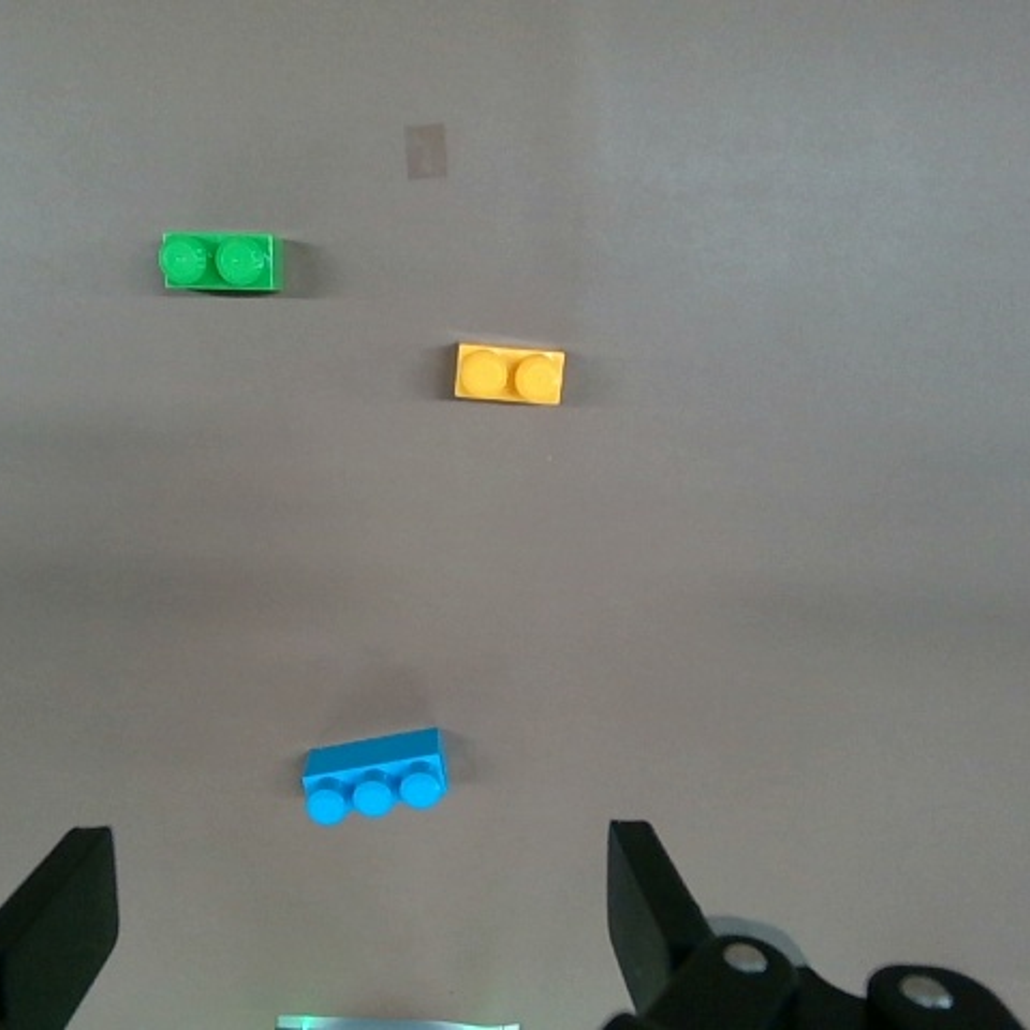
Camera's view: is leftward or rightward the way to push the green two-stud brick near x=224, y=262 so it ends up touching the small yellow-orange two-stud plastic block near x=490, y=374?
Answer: rightward
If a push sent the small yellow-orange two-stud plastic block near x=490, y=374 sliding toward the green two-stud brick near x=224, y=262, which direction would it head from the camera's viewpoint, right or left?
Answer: left
